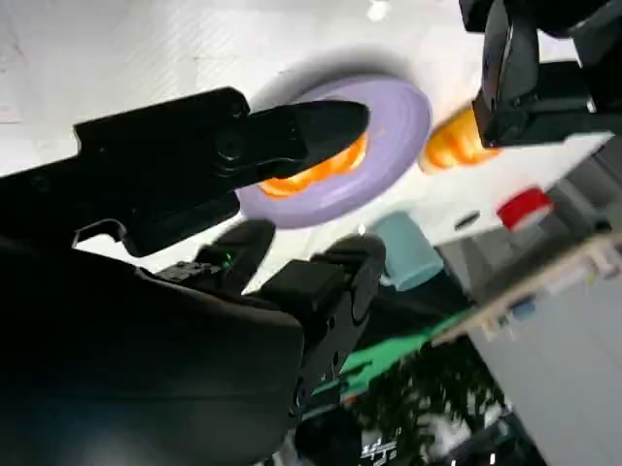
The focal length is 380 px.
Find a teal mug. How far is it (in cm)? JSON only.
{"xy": [413, 261], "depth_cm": 52.8}
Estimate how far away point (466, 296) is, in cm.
111.4
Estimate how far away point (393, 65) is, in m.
0.308
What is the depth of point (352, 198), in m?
0.437
